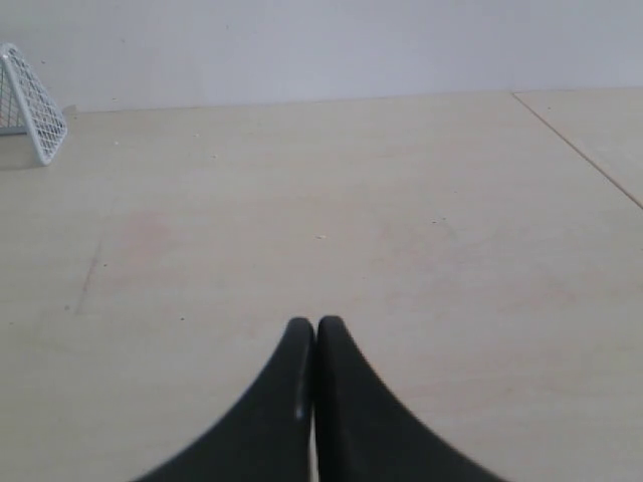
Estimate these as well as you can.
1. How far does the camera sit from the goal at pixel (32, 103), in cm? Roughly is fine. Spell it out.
fifty-three centimetres
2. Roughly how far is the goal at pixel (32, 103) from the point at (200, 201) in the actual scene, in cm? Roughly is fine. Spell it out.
twenty-two centimetres
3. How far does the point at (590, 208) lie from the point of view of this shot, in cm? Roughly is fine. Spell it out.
forty-six centimetres
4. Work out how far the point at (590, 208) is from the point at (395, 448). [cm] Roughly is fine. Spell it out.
forty-six centimetres
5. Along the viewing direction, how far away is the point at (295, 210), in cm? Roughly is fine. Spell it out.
forty-six centimetres
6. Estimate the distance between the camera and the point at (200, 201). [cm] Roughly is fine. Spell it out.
forty-eight centimetres
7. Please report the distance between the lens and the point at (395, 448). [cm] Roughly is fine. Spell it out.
seven centimetres
